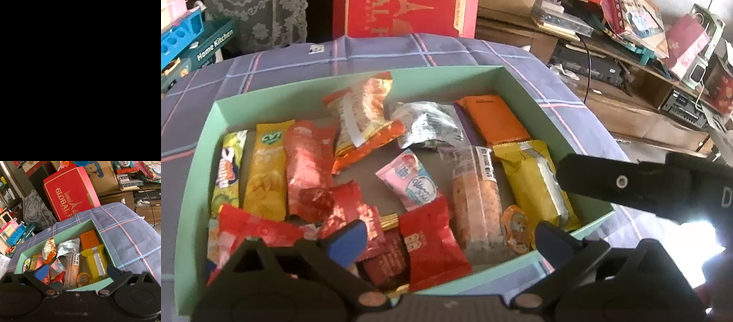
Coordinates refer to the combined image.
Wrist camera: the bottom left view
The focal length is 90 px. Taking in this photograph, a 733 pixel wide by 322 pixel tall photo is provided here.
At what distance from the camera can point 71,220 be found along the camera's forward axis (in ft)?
1.732

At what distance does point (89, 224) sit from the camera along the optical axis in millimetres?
351

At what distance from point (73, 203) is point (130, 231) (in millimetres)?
445

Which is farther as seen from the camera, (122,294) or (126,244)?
(126,244)

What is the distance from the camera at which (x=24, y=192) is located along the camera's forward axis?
111.2cm

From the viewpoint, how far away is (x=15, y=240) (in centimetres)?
80.1

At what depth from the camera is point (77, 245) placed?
33.3 cm

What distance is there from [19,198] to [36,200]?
0.475 m

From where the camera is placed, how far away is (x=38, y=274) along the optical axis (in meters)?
0.094

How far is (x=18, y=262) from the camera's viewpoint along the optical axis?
357mm

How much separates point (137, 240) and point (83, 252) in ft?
0.591

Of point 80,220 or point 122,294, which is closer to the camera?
point 122,294

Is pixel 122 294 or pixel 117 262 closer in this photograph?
pixel 122 294

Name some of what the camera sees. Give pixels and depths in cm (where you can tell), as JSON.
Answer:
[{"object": "red gift box", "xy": [70, 194], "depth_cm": 57.9}, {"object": "orange pack", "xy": [89, 240], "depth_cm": 31.5}, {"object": "pink sachet", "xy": [58, 266], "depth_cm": 28.7}, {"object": "clear bar", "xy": [72, 270]}, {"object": "yellow wafer pack", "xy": [95, 260], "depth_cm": 23.7}, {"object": "mint green box", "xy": [105, 247], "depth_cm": 23.0}]

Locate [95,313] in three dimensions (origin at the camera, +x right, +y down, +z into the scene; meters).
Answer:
(0.008, 0.038, 0.038)

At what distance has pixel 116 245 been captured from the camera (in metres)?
0.282

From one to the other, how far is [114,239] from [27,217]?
114.3 centimetres

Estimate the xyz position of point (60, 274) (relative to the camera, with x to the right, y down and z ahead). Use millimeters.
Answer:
(-61, 101, 262)
